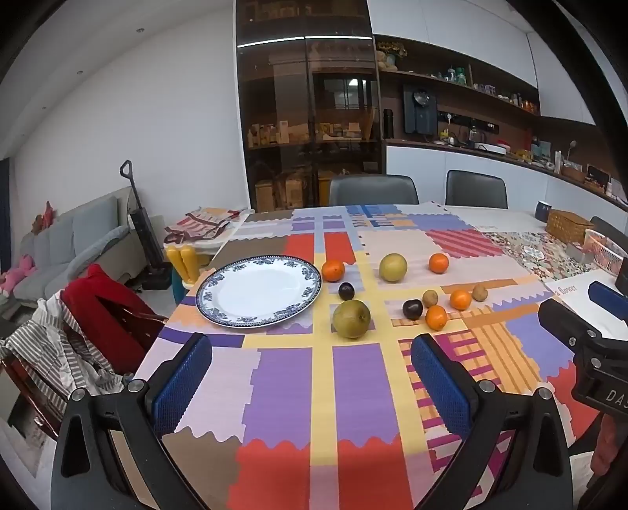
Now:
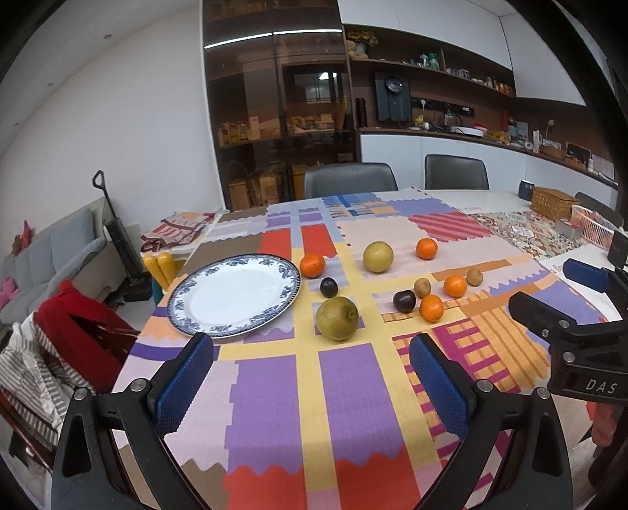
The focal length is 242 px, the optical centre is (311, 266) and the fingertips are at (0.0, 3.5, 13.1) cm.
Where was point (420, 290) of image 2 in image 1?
[428, 301]
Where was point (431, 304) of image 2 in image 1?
[435, 313]
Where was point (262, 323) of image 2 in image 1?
[284, 318]
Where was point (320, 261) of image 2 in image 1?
[340, 267]
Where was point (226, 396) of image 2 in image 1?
[247, 379]
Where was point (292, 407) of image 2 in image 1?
[305, 392]
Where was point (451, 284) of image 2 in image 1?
[457, 298]
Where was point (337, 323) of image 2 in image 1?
[351, 323]
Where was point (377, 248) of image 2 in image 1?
[392, 260]
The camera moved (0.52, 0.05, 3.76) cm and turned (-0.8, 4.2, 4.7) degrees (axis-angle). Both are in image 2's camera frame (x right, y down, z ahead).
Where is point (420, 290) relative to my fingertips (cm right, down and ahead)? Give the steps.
Same point in image 1: (428, 301)
Lens distortion: too large to triangulate
Depth: about 30.2 cm
Right of the camera: about 14.8 cm
Down from the camera: about 3.2 cm
Offset = (right, down, depth) - fingertips = (14.8, 3.2, 30.2) - (0.0, 3.5, 13.1) = (14.8, -0.3, 17.1) cm
Would closing now pinch that exact spot? no
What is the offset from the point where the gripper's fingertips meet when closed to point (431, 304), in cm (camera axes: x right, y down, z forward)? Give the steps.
Same point in image 1: (435, 313)
Lens distortion: too large to triangulate
Depth: about 26.2 cm
Right of the camera: about 14.4 cm
Down from the camera: about 4.5 cm
Offset = (right, down, depth) - fingertips = (14.4, 4.5, 26.2) - (0.0, 3.5, 13.1) = (14.4, 1.0, 13.1) cm
Would closing now pinch that exact spot? no
